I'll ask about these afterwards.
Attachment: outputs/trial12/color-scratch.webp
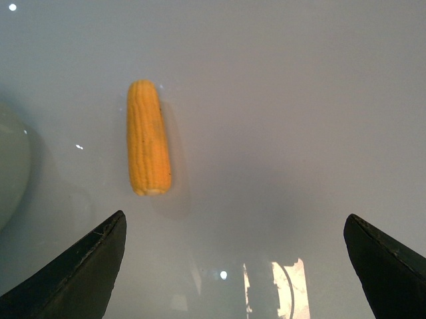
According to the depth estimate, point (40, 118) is 0.415 m from the camera.
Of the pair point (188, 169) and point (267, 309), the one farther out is point (188, 169).
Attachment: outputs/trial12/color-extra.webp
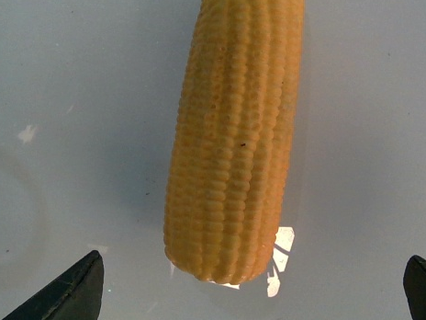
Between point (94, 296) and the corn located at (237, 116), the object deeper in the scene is the corn located at (237, 116).
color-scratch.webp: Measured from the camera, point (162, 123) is 0.344 m away.
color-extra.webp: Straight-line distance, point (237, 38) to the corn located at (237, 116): 0.029 m.
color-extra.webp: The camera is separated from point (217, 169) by 0.142 m.
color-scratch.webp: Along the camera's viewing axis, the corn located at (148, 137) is 0.320 m out.
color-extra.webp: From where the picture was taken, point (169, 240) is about 0.154 m away.
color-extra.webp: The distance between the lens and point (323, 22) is 0.188 m.
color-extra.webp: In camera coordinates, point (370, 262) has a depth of 0.189 m.
